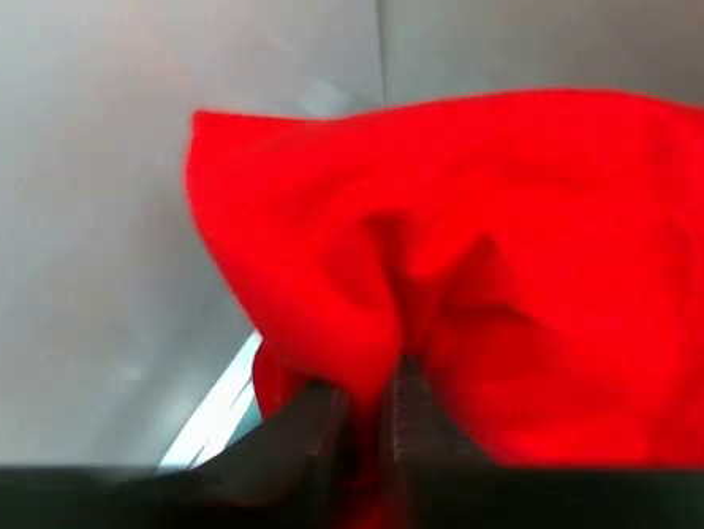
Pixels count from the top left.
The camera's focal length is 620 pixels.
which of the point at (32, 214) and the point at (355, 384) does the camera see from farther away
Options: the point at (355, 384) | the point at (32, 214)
the point at (32, 214)
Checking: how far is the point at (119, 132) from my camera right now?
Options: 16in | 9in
9in
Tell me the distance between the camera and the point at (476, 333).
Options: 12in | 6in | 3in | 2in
6in
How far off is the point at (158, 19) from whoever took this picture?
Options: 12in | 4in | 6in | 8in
8in
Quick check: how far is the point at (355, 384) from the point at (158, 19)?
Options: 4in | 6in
6in
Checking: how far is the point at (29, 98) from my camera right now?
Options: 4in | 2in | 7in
7in
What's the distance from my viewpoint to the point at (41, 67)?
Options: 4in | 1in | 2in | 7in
7in
